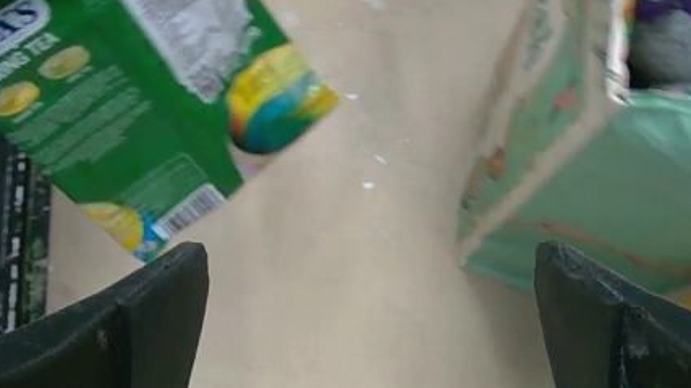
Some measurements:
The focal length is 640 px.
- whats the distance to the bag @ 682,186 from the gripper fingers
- 13.7 centimetres.
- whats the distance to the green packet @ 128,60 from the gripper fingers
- 16.3 centimetres.
